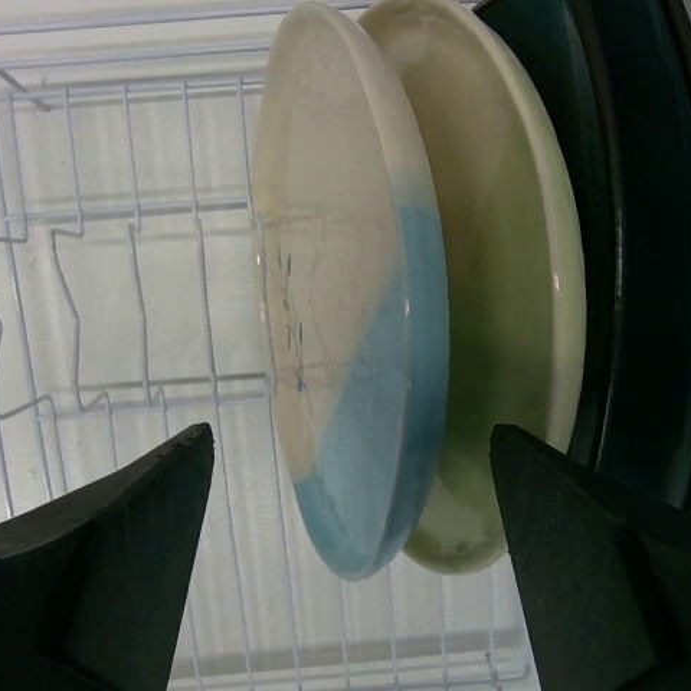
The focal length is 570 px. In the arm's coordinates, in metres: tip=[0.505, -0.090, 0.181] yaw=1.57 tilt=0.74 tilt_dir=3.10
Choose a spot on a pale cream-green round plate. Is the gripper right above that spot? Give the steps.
Pale cream-green round plate: pixel (508, 212)
Spot straight below the gripper: (342, 356)
Error right in the image ~ 0.041 m
Error up in the image ~ 0.058 m
Image right, in the arm's axes = (cos(yaw), sin(yaw)) = (cos(1.57), sin(1.57)) = (0.001, 1.000)
Image up, in the arm's axes = (-sin(yaw), cos(yaw)) = (-1.000, 0.001)
Move = error right * image right + error up * image up = 0.041 * (0.001, 1.000) + 0.058 * (-1.000, 0.001) = (-0.058, 0.041) m
Goal = tip + move = (0.505, -0.090) + (-0.058, 0.041) = (0.447, -0.049) m
Length of the move = sqrt((-0.058)**2 + 0.041**2) = 0.071 m
Lined up (within 0.02 m)? 0.071 >= 0.02, so no
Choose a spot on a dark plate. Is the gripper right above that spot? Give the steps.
Dark plate: pixel (613, 65)
Spot straight below the gripper: (342, 356)
Error right in the image ~ 0.067 m
Error up in the image ~ 0.094 m
Image right, in the arm's axes = (cos(yaw), sin(yaw)) = (cos(1.57), sin(1.57)) = (0.001, 1.000)
Image up, in the arm's axes = (-sin(yaw), cos(yaw)) = (-1.000, 0.001)
Move = error right * image right + error up * image up = 0.067 * (0.001, 1.000) + 0.094 * (-1.000, 0.001) = (-0.094, 0.067) m
Goal = tip + move = (0.505, -0.090) + (-0.094, 0.067) = (0.411, -0.023) m
Length of the move = sqrt((-0.094)**2 + 0.067**2) = 0.115 m
Lined up (within 0.02 m)? 0.115 >= 0.02, so no
